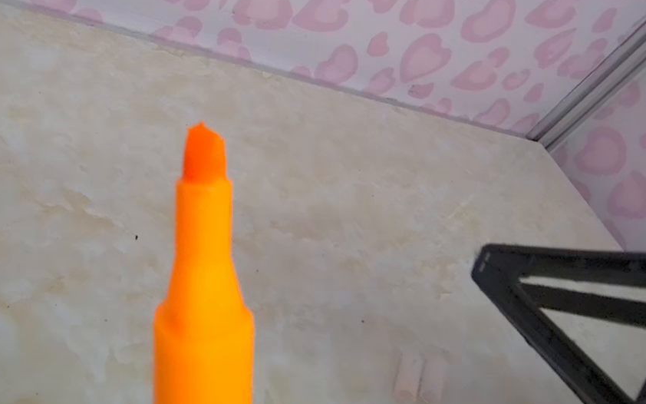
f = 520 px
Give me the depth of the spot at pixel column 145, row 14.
about 21.7 inches
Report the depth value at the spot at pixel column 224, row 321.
about 2.8 inches
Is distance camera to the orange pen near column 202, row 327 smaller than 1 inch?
no
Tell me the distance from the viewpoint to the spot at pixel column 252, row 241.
about 17.4 inches
